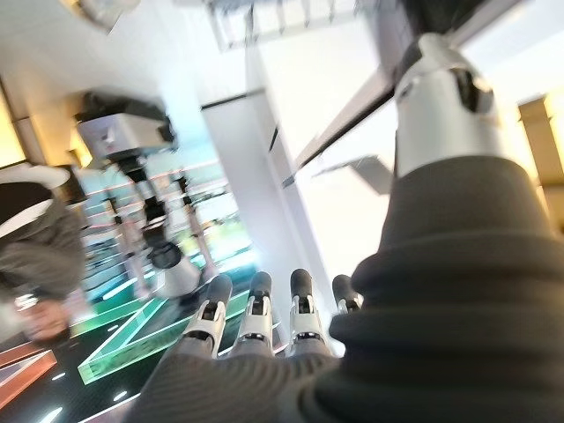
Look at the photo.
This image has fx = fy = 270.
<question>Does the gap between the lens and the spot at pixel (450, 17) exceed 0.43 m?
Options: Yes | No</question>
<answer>No</answer>
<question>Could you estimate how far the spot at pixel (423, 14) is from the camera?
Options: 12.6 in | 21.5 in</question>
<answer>12.6 in</answer>
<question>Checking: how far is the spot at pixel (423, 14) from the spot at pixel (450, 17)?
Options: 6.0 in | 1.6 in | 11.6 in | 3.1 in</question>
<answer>1.6 in</answer>
